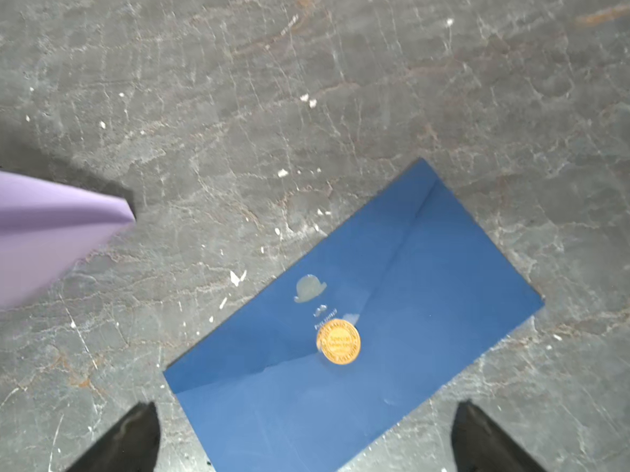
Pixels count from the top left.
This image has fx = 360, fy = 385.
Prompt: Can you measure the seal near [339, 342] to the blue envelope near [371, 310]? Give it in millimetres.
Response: Approximately 28 millimeters

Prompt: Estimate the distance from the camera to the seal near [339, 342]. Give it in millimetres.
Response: Approximately 228 millimeters

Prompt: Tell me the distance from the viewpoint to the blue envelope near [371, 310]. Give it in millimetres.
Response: Approximately 229 millimeters

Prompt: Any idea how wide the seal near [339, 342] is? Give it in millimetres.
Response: Approximately 26 millimeters

